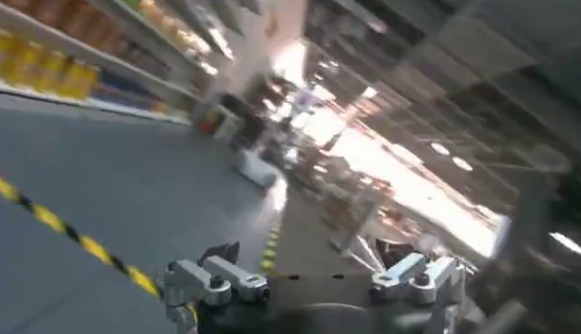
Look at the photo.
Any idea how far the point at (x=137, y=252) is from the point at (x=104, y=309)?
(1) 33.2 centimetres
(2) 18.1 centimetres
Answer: 1
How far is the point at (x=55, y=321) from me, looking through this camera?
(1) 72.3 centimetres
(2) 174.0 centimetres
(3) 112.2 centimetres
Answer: 1
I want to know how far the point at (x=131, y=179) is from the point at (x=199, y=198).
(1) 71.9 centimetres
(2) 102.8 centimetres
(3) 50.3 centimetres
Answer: 3
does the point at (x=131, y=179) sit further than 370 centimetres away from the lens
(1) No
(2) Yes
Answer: 1
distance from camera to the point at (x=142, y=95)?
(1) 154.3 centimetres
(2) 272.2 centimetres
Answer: 2
